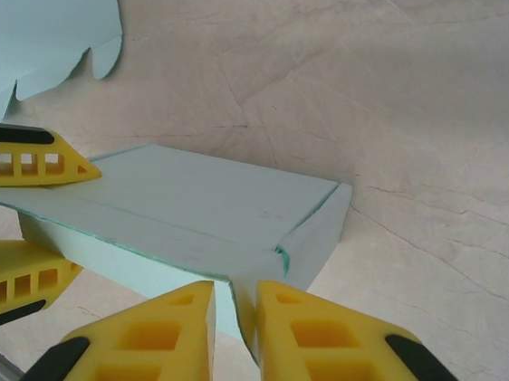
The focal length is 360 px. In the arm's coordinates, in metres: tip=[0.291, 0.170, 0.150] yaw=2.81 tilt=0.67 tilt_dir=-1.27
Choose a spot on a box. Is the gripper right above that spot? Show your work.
Box: pixel (196, 204)
Where the gripper would land: (245, 291)
Offset right in the image: about -0.042 m
Offset up in the image: about 0.023 m
Image right, in the arm's axes = (cos(yaw), sin(yaw)) = (cos(2.81), sin(2.81)) = (-0.946, 0.326)
Image up, in the arm's axes = (-sin(yaw), cos(yaw)) = (-0.326, -0.946)
Move = offset right * image right + offset up * image up = -0.042 * (-0.946, 0.326) + 0.023 * (-0.326, -0.946) = (0.032, -0.035) m
Target = tip + move = (0.291, 0.170) + (0.032, -0.035) = (0.323, 0.135) m
Length of the move = sqrt(0.032^2 + (-0.035)^2) = 0.047 m
Lined up (within 0.02 m)? 0.047 >= 0.02, so no
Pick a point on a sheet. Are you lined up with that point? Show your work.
Sheet: pixel (24, 19)
Where the gripper would land: (245, 291)
Offset right in the image: about -0.295 m
Offset up in the image: about 0.203 m
Image right, in the arm's axes = (cos(yaw), sin(yaw)) = (cos(2.81), sin(2.81)) = (-0.946, 0.326)
Image up, in the arm's axes = (-sin(yaw), cos(yaw)) = (-0.326, -0.946)
Move = offset right * image right + offset up * image up = -0.295 * (-0.946, 0.326) + 0.203 * (-0.326, -0.946) = (0.213, -0.288) m
Target = tip + move = (0.291, 0.170) + (0.213, -0.288) = (0.504, -0.118) m
Length of the move = sqrt(0.213^2 + (-0.288)^2) = 0.358 m
Lined up (within 0.02 m)? 0.358 >= 0.02, so no
